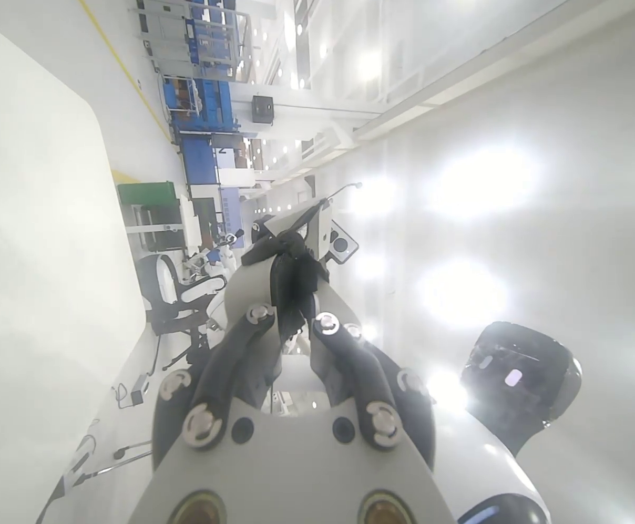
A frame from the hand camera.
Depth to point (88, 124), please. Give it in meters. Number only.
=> 0.489
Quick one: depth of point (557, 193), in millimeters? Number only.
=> 3296
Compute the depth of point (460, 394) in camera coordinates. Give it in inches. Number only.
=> 21.0
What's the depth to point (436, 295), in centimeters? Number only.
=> 452.3
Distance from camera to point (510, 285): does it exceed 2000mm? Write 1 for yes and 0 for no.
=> 1
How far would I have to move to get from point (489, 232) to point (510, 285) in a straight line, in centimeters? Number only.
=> 84.5
